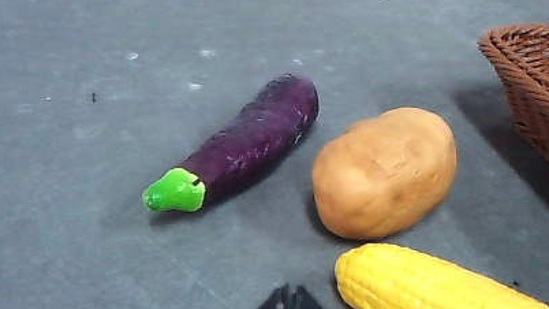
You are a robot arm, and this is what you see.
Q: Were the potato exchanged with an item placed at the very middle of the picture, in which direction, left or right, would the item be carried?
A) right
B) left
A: A
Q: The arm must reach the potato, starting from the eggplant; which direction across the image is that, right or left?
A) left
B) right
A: B
